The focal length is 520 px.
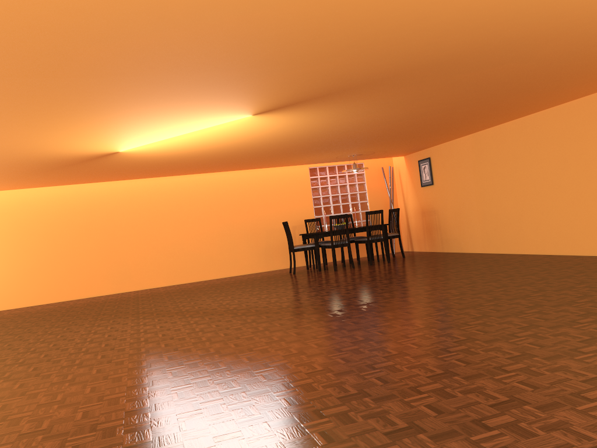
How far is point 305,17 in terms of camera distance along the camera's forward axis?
2.50m

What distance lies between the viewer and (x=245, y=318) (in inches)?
171

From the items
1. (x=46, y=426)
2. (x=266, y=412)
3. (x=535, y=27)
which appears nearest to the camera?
(x=266, y=412)

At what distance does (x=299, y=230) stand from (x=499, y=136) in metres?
3.68

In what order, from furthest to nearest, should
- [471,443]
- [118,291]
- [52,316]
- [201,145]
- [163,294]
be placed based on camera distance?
[118,291] → [163,294] → [52,316] → [201,145] → [471,443]

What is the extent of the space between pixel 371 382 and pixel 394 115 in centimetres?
358

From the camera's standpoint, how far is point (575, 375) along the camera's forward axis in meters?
2.05

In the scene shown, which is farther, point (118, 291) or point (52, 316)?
point (118, 291)

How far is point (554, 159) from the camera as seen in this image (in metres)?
6.00

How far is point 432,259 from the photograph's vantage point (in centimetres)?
745

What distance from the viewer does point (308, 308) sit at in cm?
447

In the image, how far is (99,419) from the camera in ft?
7.30

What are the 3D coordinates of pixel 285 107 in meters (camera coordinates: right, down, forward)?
(-0.11, -0.97, 4.33)

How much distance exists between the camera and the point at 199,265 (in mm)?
8522

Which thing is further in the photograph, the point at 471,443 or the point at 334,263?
the point at 334,263

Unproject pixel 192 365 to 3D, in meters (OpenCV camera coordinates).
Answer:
(-0.61, 0.81, 2.96)

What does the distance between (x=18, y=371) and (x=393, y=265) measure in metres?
5.07

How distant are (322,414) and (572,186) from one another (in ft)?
16.4

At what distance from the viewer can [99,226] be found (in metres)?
8.09

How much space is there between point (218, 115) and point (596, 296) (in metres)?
3.13

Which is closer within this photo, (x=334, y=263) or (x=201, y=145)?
(x=201, y=145)

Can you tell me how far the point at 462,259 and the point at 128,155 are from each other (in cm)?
440

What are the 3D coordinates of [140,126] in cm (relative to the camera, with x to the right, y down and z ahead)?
(-134, -82, 437)
